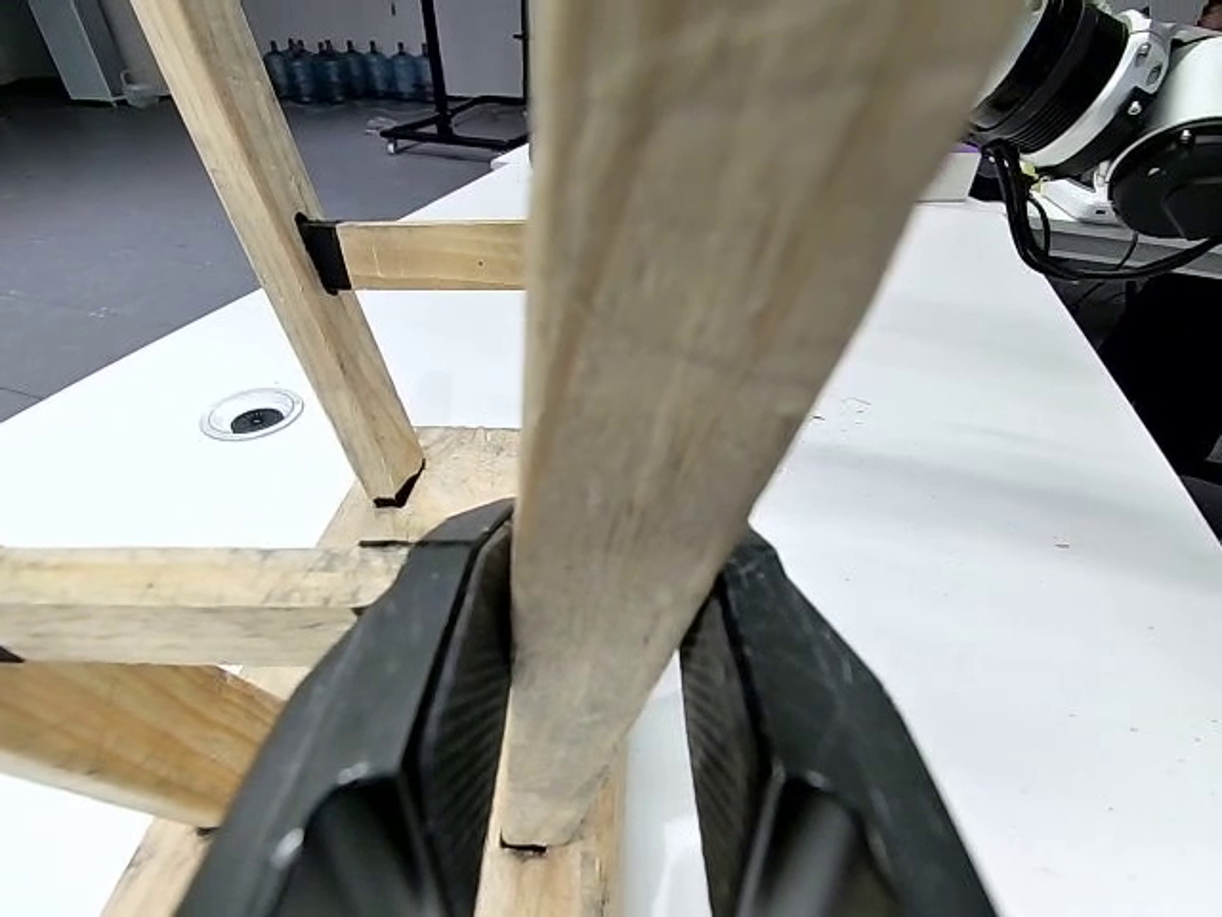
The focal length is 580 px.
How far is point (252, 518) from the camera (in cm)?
30.1
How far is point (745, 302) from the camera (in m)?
0.05
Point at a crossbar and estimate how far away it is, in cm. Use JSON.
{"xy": [430, 251], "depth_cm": 21.1}
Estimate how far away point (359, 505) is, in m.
0.29
